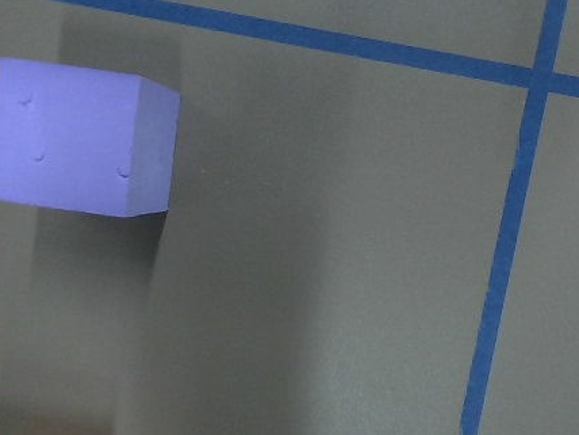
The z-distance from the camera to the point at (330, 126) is 12.5 inches.
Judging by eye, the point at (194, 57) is 12.7 inches from the camera.
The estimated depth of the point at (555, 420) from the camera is 12.5 inches.
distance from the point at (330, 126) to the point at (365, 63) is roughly 1.4 inches
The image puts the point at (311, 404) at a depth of 12.9 inches.
